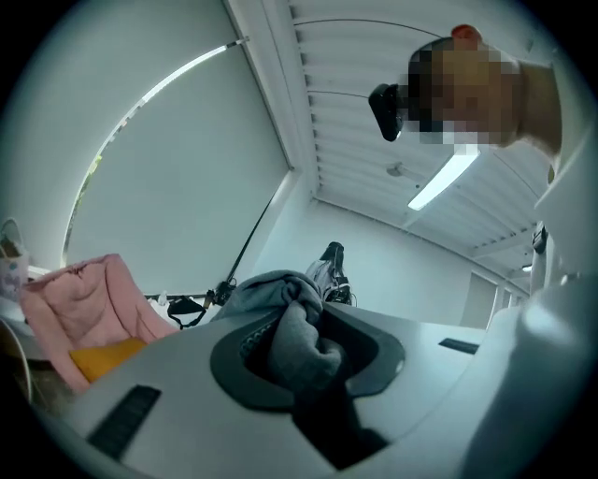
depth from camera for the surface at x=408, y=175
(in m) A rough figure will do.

1.48

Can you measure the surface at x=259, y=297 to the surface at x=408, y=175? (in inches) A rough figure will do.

85

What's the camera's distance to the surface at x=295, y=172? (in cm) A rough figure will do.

203

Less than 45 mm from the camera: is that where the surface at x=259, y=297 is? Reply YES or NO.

NO

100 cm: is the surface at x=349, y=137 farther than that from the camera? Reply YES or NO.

YES

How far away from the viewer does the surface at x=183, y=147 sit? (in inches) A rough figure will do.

28

